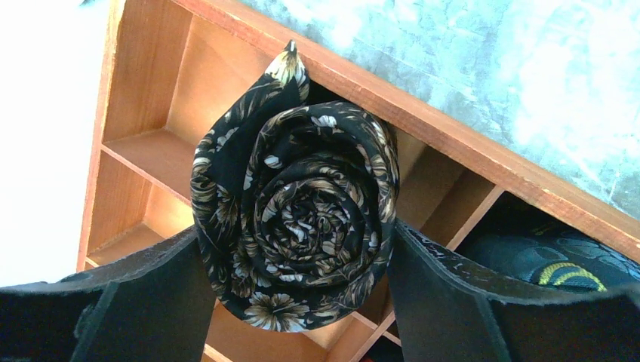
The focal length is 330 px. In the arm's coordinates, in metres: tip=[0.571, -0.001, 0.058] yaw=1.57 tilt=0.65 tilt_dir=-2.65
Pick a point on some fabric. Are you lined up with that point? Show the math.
Fabric: pixel (294, 176)
Spot straight below the gripper: (305, 221)
Offset right in the picture ≈ 0.013 m, ignoring height (the point only appears left of the landing spot because of the viewpoint)
Offset up in the picture ≈ 0.035 m
Picture right, in the arm's axes = (cos(yaw), sin(yaw)) = (cos(1.57), sin(1.57)) = (0.001, 1.000)
Picture up, in the arm's axes = (-sin(yaw), cos(yaw)) = (-1.000, 0.001)
Move = offset right × picture right + offset up × picture up = 0.013 × (0.001, 1.000) + 0.035 × (-1.000, 0.001) = (-0.035, 0.013) m
Goal = tip + move = (0.571, -0.001) + (-0.035, 0.013) = (0.536, 0.012) m
Distance to move = √((-0.035)² + 0.013²) = 0.037 m
Lined up (within 0.02 m)? 0.037 ≥ 0.02, so no
